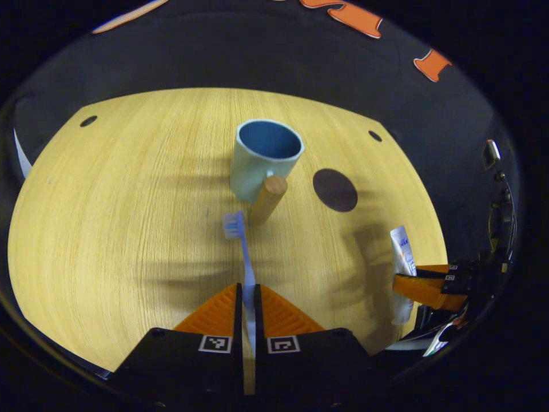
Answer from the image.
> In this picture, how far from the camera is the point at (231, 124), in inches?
14.1
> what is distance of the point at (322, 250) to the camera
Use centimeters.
26.7
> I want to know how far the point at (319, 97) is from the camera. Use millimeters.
518
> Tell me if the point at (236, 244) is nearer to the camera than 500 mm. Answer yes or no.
Yes.
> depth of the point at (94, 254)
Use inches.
6.1
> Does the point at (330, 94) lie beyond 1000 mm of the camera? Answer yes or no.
No.
